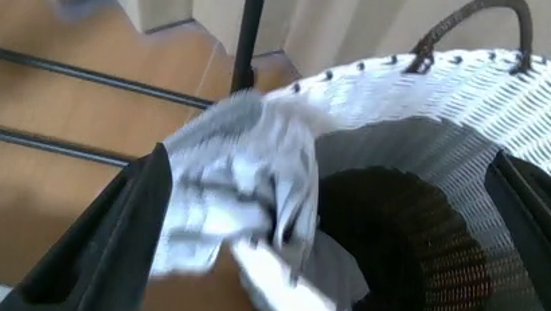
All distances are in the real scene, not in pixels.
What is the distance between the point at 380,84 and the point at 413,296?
45.9 cm

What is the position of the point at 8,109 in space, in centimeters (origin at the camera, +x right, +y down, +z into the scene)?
(-44.7, -7.5, 76.0)

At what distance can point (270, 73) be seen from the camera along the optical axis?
0.93m

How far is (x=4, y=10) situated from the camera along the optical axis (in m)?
0.82

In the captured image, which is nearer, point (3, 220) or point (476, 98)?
point (476, 98)

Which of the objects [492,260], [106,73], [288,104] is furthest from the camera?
[106,73]

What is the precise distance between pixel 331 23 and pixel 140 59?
0.37 meters

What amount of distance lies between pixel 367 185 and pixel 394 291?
0.20 metres

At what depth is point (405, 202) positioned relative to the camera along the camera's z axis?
72.0 centimetres

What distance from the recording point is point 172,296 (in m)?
0.70

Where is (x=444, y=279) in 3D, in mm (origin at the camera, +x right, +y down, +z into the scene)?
(281, 205, 689)

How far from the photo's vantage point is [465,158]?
0.60 metres

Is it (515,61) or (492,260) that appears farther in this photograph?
(492,260)

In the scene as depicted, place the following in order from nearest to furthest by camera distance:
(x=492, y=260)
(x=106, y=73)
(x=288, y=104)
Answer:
(x=288, y=104) → (x=492, y=260) → (x=106, y=73)

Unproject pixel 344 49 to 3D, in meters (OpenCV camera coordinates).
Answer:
(0.140, -0.207, 0.868)

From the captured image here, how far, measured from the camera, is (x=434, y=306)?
0.69 metres

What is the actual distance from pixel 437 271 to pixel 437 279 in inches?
0.53

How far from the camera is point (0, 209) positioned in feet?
2.33

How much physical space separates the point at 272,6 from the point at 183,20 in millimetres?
189

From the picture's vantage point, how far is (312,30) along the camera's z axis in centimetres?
87.4

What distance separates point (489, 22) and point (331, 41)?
36.2 centimetres

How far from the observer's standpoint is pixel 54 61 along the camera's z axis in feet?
2.65

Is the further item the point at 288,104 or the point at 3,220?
the point at 3,220
